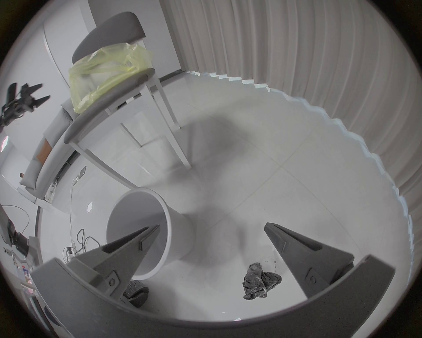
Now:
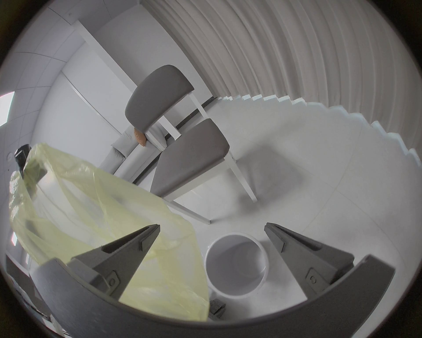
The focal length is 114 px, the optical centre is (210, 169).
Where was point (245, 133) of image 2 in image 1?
[199, 103]
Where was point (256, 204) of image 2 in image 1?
[190, 172]
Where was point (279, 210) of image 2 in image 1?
[213, 179]
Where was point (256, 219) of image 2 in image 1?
[186, 188]
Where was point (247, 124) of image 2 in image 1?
[203, 96]
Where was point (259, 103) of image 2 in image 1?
[224, 82]
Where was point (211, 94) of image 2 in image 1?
[180, 66]
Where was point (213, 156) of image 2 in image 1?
[126, 86]
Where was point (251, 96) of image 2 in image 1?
[217, 74]
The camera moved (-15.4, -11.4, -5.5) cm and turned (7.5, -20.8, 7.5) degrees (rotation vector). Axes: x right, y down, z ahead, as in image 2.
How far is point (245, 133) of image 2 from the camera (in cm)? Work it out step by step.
Match in image 1: (199, 103)
Lens distortion: too large to triangulate
Estimated depth ≈ 105.5 cm
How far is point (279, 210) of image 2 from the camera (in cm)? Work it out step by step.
Match in image 1: (213, 179)
Lens distortion: too large to triangulate
Estimated depth ≈ 52.5 cm
